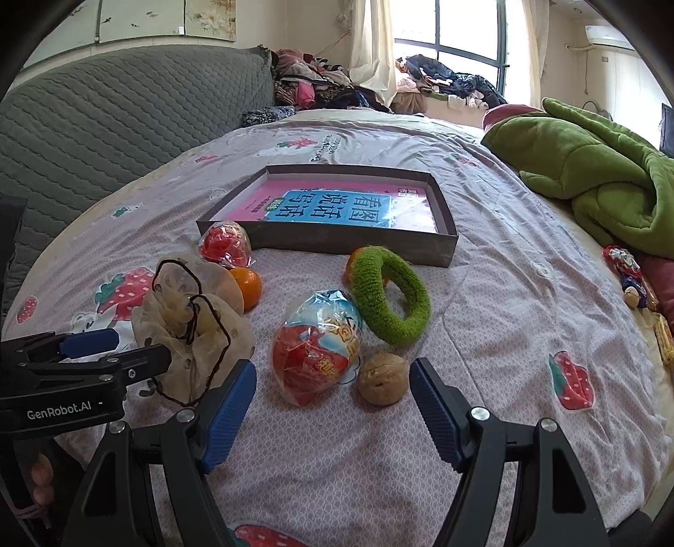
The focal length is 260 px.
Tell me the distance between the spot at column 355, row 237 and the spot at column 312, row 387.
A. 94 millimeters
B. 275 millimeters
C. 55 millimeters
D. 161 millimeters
D
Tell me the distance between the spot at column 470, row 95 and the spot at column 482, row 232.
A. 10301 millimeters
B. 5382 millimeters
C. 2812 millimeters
C
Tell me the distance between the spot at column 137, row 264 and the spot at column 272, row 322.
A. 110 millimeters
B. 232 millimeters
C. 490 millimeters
B
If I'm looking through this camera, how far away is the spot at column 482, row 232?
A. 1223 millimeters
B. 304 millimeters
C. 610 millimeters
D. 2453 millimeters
B
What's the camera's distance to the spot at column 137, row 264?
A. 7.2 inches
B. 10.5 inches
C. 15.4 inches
B
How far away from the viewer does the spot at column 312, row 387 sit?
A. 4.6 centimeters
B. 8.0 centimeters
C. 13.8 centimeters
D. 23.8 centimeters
C
